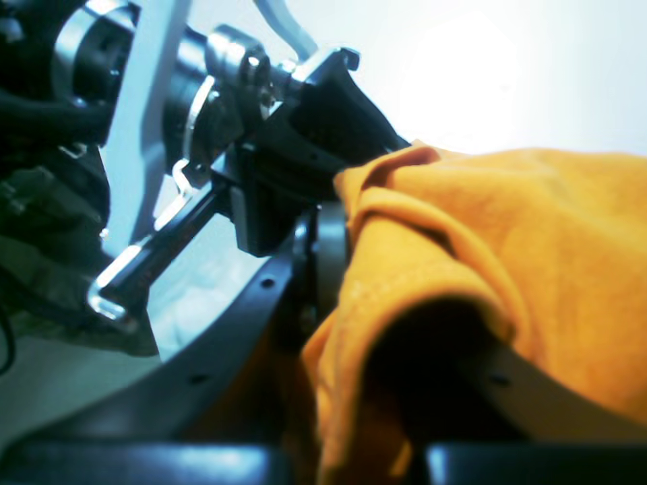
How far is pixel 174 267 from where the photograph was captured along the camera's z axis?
0.896ft

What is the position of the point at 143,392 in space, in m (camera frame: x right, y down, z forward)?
(-0.026, 0.022, 0.055)

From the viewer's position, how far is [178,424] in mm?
47

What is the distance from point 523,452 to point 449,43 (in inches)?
10.66

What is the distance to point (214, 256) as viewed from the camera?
0.261 m

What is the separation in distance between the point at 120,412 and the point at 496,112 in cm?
23.0

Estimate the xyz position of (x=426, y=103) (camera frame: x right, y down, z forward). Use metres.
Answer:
(0.067, -0.090, 0.236)

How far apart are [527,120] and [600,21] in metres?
0.077

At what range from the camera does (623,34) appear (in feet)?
0.651

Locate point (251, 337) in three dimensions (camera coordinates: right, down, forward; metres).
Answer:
(-0.013, 0.017, 0.067)

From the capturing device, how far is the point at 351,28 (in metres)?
0.290

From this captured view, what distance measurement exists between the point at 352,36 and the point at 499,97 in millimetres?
131

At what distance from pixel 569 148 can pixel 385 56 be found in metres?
0.144

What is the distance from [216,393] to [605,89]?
0.242 metres

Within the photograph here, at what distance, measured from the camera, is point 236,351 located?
0.207 feet

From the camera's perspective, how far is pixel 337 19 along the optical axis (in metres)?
0.302

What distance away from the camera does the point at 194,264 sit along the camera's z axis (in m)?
0.266

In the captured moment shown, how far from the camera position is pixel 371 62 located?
0.268m
